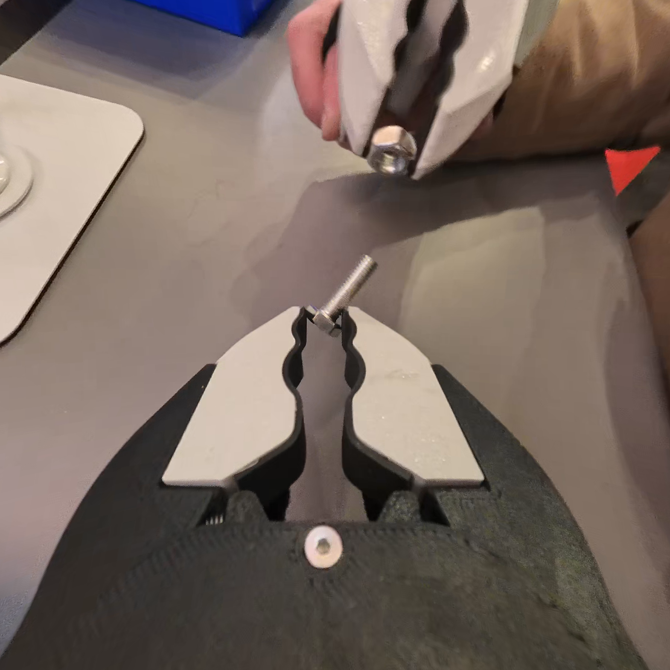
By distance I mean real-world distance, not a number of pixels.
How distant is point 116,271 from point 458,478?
227mm

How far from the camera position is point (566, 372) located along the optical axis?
0.726 ft

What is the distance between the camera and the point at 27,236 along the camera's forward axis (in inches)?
7.56

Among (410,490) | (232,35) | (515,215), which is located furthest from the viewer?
(232,35)

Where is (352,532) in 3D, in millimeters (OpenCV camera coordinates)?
(3, 33, 51)

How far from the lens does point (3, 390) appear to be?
160 millimetres

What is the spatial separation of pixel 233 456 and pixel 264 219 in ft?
0.668

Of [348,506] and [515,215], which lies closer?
[348,506]

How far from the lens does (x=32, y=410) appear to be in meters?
0.159

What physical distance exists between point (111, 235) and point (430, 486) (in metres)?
0.247

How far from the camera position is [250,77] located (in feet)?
0.958

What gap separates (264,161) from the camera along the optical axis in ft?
0.832

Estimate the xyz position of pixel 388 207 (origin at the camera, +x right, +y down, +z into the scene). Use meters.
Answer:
(0.044, -0.106, 0.255)

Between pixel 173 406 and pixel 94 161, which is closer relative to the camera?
pixel 173 406

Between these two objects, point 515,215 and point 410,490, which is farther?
point 515,215

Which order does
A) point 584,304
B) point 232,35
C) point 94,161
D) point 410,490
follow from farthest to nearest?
point 232,35
point 584,304
point 94,161
point 410,490

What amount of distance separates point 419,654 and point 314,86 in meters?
0.209

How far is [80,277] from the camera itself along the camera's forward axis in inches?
7.51

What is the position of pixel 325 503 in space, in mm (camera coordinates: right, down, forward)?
(-6, 92, 165)

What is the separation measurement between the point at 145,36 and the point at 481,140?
1.103ft

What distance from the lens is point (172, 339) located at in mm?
185

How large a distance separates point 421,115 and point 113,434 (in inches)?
10.13

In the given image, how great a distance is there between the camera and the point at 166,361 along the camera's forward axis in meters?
0.180
